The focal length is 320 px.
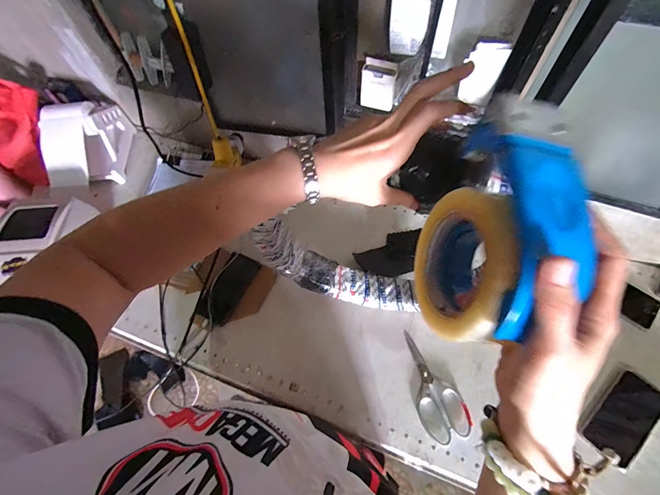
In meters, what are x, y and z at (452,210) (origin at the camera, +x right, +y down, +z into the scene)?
(0.098, -0.029, 0.260)

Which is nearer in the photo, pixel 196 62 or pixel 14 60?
pixel 196 62

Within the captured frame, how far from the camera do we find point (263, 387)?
2.117 feet

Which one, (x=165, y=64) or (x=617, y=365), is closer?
(x=617, y=365)

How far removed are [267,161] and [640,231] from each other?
74.6 centimetres

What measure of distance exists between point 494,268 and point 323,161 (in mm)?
163

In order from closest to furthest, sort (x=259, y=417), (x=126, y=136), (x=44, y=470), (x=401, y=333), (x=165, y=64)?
(x=44, y=470) < (x=259, y=417) < (x=401, y=333) < (x=165, y=64) < (x=126, y=136)

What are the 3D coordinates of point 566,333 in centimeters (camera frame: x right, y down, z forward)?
(13.0, 4.7, 17.9)

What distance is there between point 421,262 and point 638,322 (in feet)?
2.22

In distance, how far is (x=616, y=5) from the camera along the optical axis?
1.171ft

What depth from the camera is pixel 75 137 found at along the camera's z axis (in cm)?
81.6

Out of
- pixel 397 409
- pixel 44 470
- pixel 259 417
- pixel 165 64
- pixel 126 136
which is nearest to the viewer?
pixel 44 470

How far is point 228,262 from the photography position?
74.8 centimetres

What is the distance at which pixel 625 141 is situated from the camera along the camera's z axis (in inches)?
22.60

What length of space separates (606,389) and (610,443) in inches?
7.89

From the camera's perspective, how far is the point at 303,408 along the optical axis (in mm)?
625

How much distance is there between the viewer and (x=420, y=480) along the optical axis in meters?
1.19

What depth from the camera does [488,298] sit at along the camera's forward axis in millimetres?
207

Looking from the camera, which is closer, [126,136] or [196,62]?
[196,62]

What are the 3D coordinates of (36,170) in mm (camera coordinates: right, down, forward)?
(-824, -217, 912)

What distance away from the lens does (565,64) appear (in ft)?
1.42

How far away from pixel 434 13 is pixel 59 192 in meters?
0.92

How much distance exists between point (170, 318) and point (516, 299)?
2.344 ft
